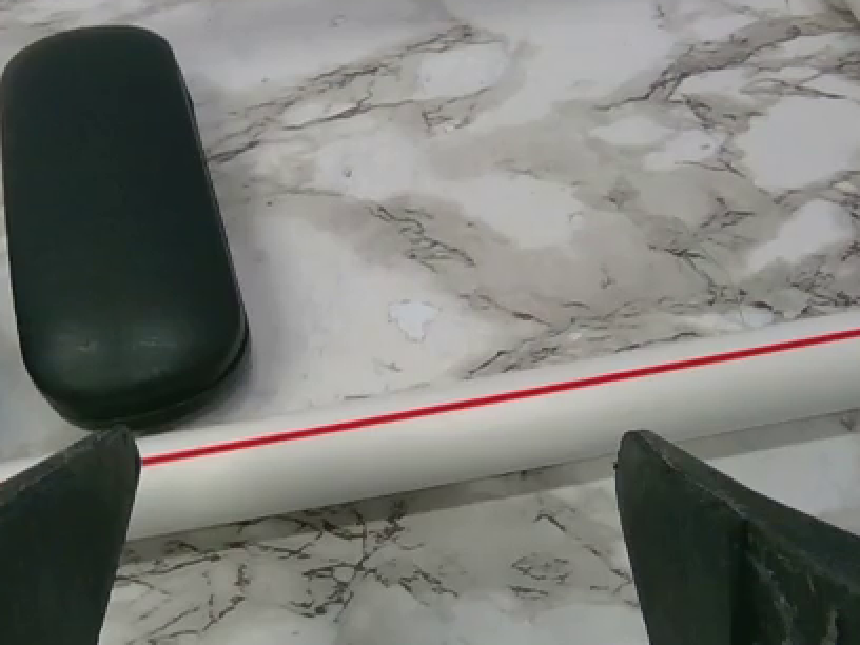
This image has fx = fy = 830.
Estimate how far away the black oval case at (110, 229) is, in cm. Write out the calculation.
Physical size ~ 6.1 cm
Endpoints: (10, 255), (218, 203)
Size in the image = sqrt((218 - 10)**2 + (255 - 203)**2) = 214 px
Distance from the camera = focal length * physical size / size in the image = 830 * 6.1 / 214 = 23.7 cm
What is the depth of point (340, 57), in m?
0.32
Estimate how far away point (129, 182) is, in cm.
24.3
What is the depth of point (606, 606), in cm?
20.0
